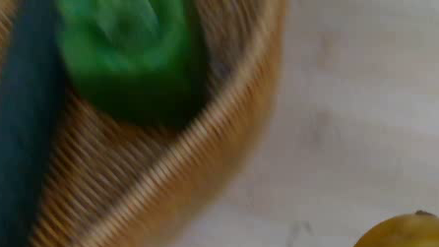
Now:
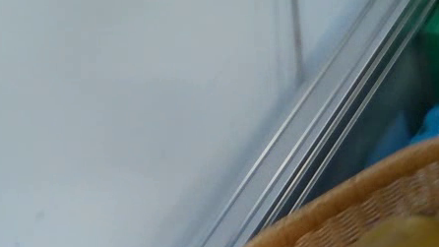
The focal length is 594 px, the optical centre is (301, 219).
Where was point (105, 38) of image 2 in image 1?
out of view
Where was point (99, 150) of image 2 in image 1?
out of view
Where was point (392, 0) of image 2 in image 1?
out of view
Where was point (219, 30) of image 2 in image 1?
out of view
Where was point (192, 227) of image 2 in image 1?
out of view
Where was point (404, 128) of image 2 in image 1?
out of view
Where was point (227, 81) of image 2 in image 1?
out of view
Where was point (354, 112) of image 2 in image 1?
out of view
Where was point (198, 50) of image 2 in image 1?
out of view
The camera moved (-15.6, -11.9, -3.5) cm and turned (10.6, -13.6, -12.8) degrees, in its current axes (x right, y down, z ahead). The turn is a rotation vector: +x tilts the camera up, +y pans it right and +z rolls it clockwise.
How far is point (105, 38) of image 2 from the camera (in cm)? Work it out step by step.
In image 1: out of view, so can't triangulate
Estimated depth ≈ 48.3 cm
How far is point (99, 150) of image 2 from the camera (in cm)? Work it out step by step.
In image 1: out of view, so can't triangulate
Estimated depth ≈ 51.7 cm
